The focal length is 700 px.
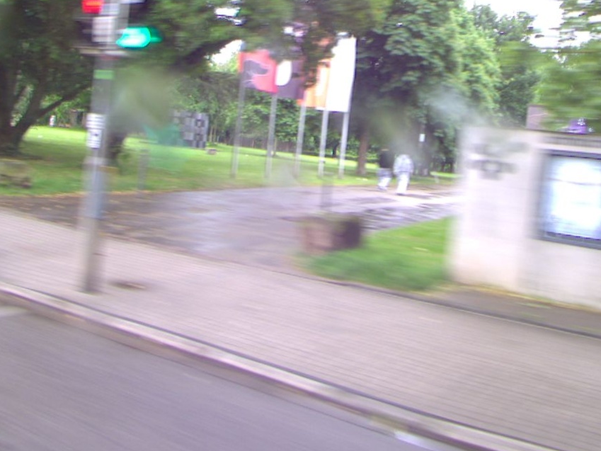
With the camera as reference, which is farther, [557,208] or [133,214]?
[133,214]

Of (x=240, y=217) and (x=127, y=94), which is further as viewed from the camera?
(x=127, y=94)

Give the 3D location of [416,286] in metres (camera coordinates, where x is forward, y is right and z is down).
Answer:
(7.85, 1.30, 0.65)

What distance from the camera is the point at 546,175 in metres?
7.84

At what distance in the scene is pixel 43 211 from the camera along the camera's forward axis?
39.0 feet

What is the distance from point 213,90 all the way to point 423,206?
599 inches

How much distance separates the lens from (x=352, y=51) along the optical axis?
32.5 metres

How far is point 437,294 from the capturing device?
7.79 meters

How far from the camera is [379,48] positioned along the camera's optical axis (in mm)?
35563

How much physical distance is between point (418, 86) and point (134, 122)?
22374 millimetres

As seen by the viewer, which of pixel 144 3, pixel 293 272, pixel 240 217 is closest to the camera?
pixel 144 3

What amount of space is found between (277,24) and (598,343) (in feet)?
33.2

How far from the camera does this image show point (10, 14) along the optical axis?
54.8 feet

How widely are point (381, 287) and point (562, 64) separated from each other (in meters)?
7.85

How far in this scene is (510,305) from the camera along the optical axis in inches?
301

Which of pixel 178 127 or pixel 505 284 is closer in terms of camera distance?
pixel 505 284

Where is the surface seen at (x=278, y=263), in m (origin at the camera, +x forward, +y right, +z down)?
(9.31, -0.29, 0.47)

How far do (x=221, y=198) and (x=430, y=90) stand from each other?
2000 centimetres

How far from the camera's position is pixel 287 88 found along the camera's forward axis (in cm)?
2801

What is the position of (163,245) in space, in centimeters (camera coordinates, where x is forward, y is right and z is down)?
(987, -192, 26)

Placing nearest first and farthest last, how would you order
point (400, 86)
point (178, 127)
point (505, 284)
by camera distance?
point (505, 284)
point (400, 86)
point (178, 127)

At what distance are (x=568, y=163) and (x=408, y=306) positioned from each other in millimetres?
2416

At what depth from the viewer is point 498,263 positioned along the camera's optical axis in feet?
26.8
